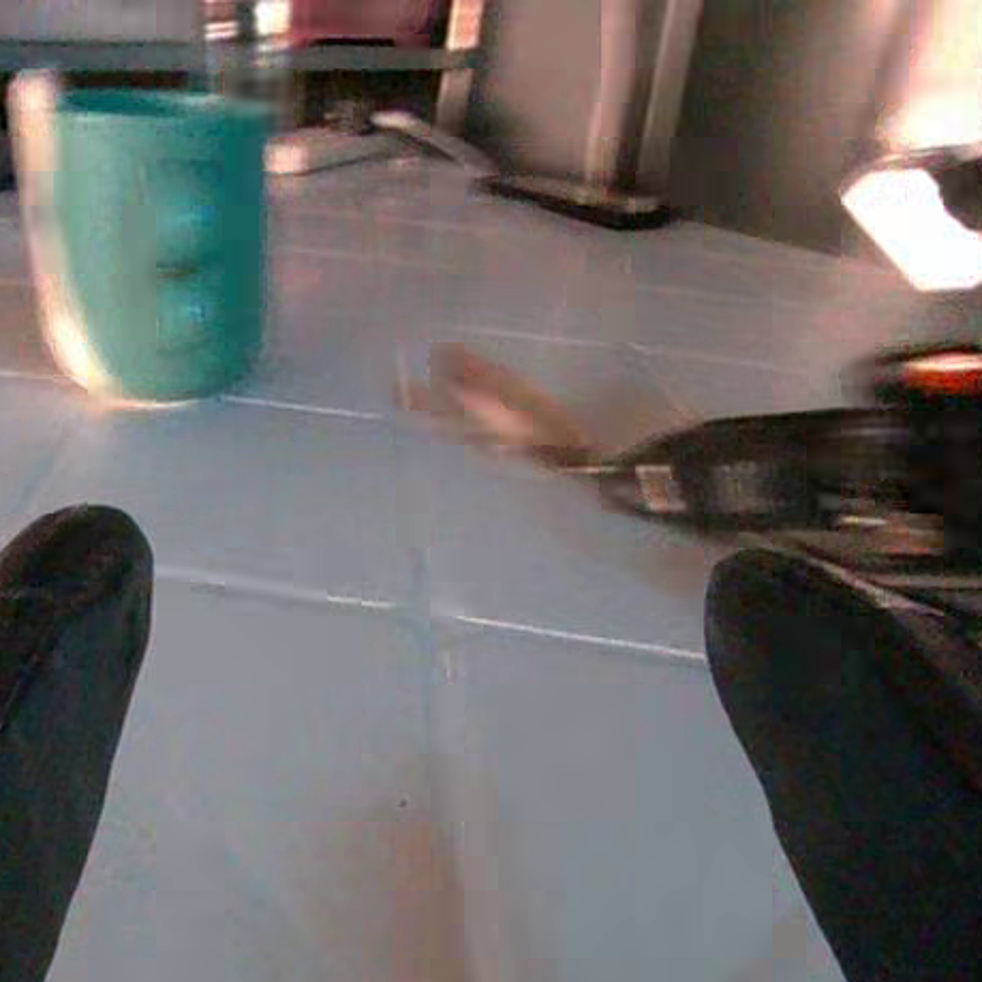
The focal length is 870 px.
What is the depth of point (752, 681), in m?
0.093
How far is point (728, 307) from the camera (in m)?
0.454
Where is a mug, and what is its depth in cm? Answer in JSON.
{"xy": [140, 182], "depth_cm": 24.6}
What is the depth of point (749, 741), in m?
0.092
